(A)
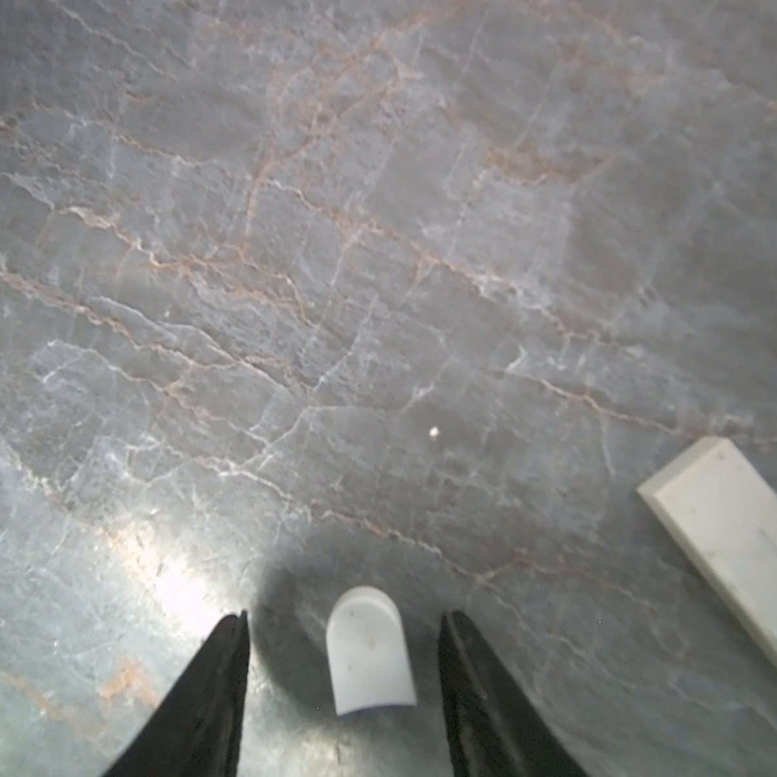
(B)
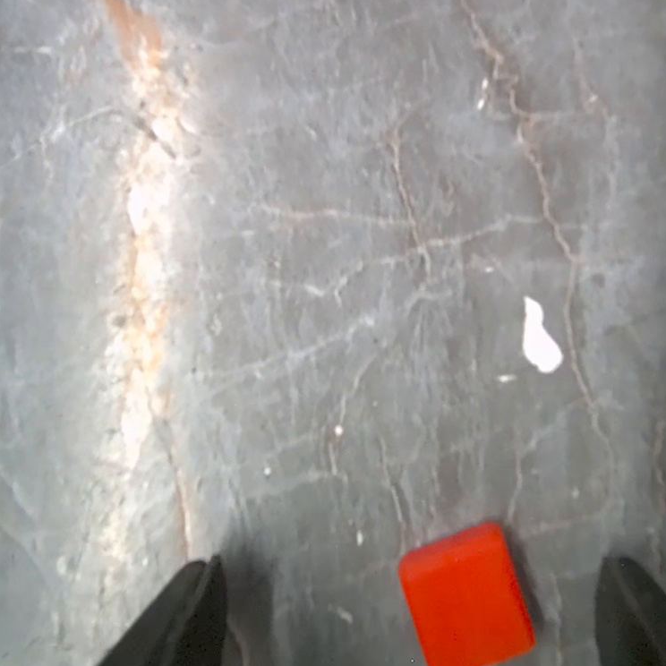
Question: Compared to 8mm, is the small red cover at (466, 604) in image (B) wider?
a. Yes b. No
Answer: a

